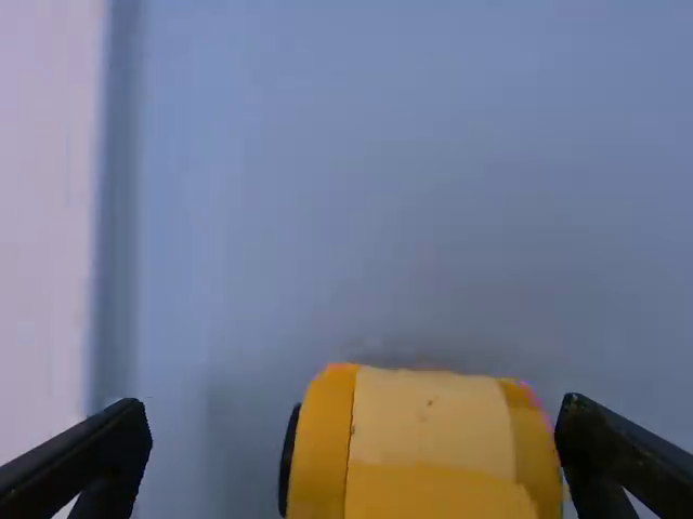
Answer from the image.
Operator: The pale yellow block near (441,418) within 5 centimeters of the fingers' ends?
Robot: Yes.
